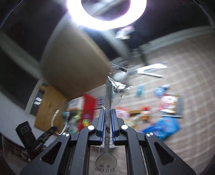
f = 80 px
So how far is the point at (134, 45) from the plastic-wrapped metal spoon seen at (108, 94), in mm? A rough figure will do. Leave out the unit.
443

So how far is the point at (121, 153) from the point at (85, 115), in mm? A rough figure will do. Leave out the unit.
246

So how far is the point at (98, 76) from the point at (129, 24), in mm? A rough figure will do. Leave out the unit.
331

